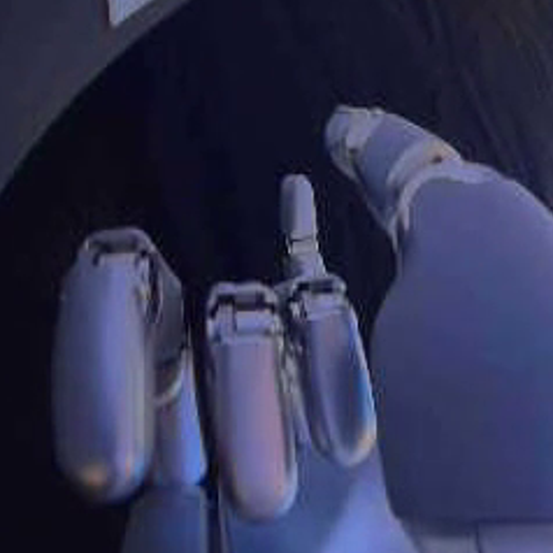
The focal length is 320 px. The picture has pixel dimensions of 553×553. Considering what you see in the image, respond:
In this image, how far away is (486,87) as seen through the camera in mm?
848

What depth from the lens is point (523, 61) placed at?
37.75 inches

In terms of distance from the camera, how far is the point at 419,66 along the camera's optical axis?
719 mm

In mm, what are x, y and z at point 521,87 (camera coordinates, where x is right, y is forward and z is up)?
(1005, 944, 665)

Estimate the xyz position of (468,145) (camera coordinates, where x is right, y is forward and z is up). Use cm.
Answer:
(58.5, 81.2, 33.6)

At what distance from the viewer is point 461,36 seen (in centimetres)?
79.1

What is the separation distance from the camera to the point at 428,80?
736 mm

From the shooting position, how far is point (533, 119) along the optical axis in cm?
98.2

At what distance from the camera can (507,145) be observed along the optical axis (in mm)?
900

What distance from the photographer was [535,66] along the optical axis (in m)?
1.002

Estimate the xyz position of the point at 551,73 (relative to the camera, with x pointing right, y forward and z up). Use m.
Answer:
(1.416, 1.073, 0.900)

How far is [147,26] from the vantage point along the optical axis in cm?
24.5
